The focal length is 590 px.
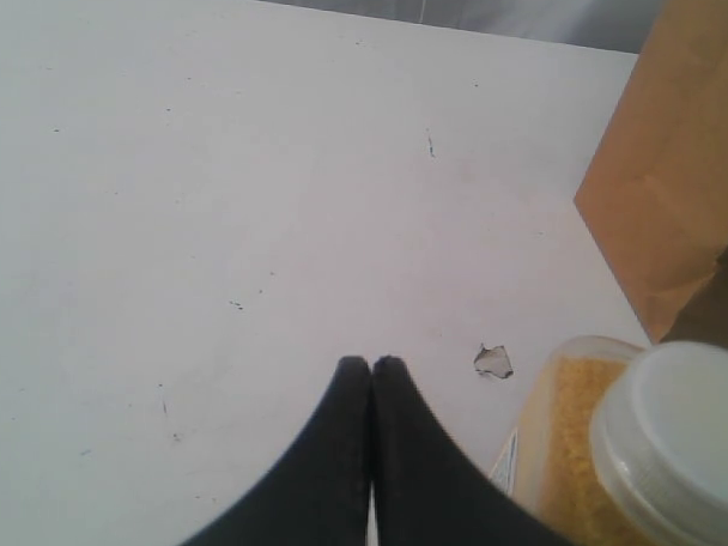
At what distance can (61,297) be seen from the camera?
0.312 metres

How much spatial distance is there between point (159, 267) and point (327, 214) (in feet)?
0.371

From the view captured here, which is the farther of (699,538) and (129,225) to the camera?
(129,225)

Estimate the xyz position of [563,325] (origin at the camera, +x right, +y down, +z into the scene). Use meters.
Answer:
(0.116, 0.030, 0.347)

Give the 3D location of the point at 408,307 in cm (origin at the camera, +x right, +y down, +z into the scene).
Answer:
(2.6, 2.0, 34.1)

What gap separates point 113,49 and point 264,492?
0.547m

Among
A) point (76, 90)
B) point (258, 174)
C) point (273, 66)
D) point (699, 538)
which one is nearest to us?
point (699, 538)

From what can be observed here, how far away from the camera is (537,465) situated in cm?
15.0

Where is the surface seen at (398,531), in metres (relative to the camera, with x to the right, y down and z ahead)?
(0.004, 0.028, 0.066)

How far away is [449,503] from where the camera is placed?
71mm

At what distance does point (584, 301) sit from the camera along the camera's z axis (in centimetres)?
36.5

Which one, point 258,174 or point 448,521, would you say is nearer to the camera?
point 448,521

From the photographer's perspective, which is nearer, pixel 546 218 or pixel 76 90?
pixel 546 218

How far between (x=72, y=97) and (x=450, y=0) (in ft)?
1.588

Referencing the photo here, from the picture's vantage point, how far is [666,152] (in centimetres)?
32.5

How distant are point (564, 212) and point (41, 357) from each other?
343mm

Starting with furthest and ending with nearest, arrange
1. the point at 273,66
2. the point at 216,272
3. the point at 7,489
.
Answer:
the point at 273,66, the point at 216,272, the point at 7,489

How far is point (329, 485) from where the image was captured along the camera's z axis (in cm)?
7.5

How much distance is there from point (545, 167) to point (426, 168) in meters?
0.101

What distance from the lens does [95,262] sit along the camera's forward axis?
0.334 meters

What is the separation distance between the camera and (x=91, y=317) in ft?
1.002

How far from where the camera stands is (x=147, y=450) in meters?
0.260
